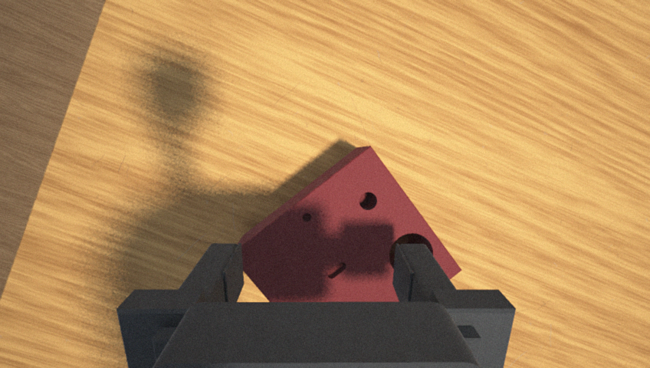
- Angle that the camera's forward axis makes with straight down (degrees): 7 degrees
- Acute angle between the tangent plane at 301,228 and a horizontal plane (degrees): 0 degrees
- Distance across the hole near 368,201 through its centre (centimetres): 1cm
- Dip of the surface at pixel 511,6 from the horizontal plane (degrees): 0 degrees
